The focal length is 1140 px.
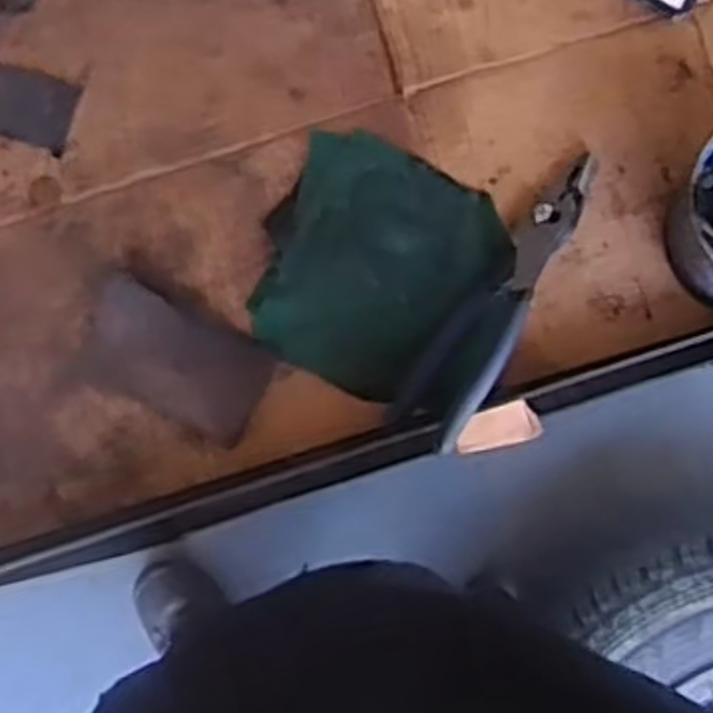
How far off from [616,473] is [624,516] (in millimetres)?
57

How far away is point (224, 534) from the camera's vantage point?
1.543 metres

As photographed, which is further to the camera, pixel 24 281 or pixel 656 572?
pixel 656 572

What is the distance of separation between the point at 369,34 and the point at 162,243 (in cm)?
18.4

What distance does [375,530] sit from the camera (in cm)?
154.1

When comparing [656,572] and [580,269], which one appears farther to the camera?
[656,572]

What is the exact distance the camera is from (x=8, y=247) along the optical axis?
0.755 meters

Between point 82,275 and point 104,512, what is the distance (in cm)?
15.0

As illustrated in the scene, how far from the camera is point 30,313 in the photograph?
2.465ft

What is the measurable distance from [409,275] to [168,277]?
0.511 feet

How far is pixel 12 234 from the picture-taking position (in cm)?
75.3

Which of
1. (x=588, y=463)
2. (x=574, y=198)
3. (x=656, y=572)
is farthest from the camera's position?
(x=588, y=463)

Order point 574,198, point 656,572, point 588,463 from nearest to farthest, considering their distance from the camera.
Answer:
point 574,198 < point 656,572 < point 588,463

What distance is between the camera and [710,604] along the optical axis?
1202 millimetres

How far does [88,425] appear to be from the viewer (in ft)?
2.420

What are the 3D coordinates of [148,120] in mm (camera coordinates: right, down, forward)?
(-129, -147, 749)

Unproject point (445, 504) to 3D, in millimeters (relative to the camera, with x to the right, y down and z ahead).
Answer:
(121, 202, 1536)

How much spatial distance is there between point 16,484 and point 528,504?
0.872m

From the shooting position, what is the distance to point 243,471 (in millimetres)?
720

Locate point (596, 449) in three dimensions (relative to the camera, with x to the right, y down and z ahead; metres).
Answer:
(0.308, 0.119, 1.440)

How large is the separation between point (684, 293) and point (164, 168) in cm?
33.4

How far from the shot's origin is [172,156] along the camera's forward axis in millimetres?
746
